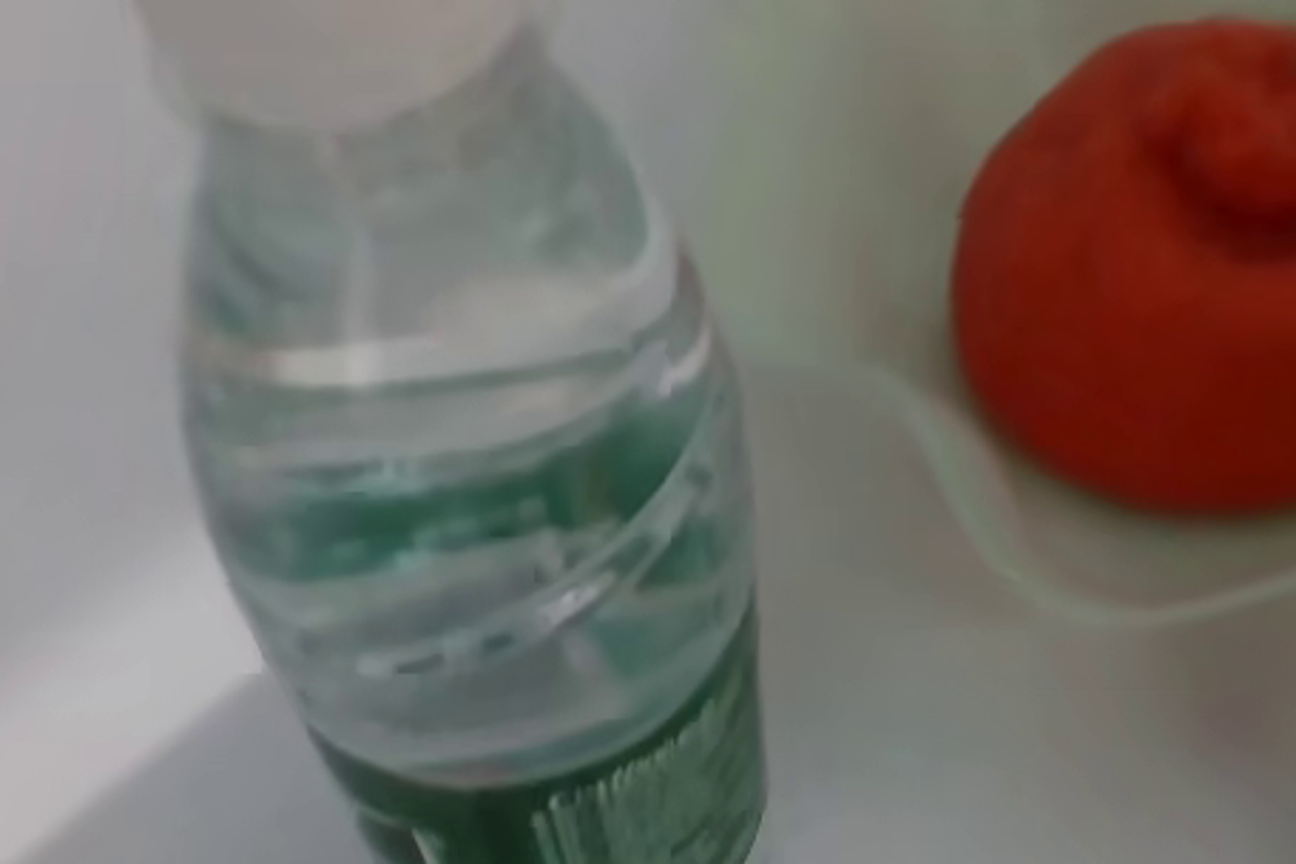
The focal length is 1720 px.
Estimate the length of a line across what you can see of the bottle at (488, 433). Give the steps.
Physical span ≈ 5.7 cm
Edge pixels: (200, 482), (738, 392)
Span in the image = √((738 - 200)² + (482 - 392)²) = 545 px
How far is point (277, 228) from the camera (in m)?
0.14
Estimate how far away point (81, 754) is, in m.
0.29
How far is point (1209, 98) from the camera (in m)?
0.27
